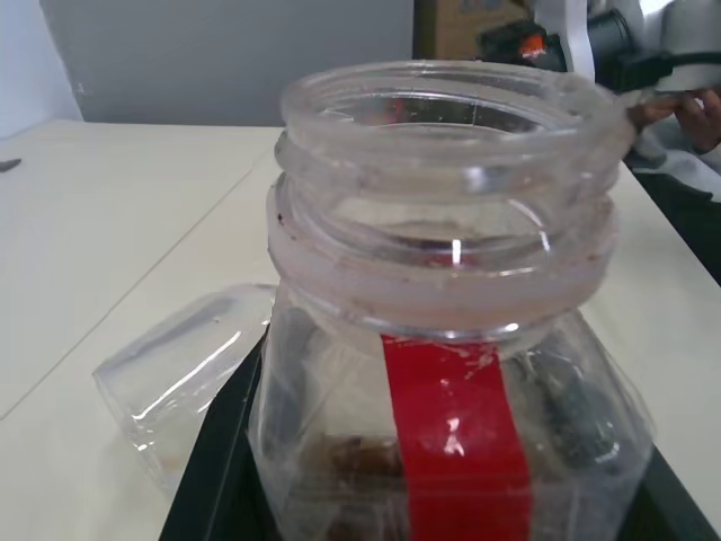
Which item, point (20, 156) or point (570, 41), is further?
point (20, 156)

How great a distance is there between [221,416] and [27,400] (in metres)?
0.225

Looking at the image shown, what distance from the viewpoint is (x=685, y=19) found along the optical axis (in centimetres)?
23.6

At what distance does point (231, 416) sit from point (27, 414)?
8.59 inches

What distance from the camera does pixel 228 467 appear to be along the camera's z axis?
0.202ft

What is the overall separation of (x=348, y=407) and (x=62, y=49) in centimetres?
84.4

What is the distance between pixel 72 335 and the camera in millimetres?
273

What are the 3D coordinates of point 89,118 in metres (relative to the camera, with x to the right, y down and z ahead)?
(-0.452, -0.262, 0.732)

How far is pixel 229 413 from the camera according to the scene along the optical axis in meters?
0.073

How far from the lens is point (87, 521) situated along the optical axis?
17.8 cm

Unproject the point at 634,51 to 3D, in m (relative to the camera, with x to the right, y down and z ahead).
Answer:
(0.151, -0.123, 0.238)

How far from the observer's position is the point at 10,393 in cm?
23.6

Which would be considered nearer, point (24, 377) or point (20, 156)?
point (24, 377)

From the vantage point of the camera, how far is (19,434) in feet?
0.702

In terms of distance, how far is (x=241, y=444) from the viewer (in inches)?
2.55

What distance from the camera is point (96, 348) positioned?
26.0 centimetres

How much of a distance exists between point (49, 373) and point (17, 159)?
468 mm

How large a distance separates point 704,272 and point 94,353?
38.4 centimetres

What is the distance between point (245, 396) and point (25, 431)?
209mm

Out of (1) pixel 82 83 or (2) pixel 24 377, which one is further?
(1) pixel 82 83

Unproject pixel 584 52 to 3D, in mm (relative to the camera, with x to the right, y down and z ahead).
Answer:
(120, -119, 233)
